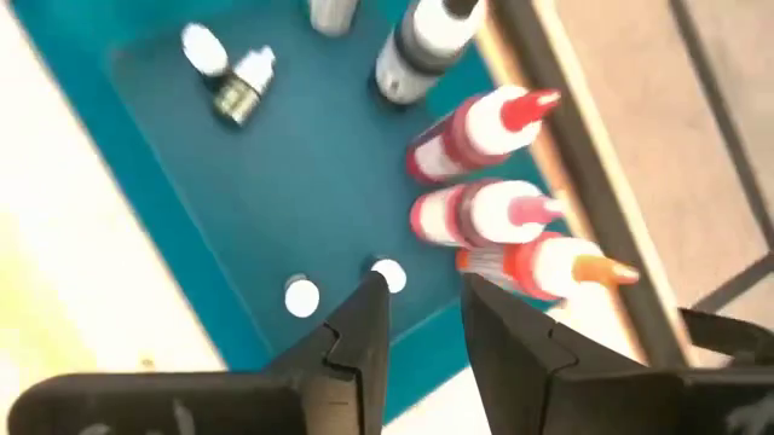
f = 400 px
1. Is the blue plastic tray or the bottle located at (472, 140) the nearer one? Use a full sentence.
Between the blue plastic tray and the bottle located at (472, 140), the one closer to the camera is the bottle.
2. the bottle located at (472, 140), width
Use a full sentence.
Edge to edge, the bottle located at (472, 140) spans 3.3 centimetres.
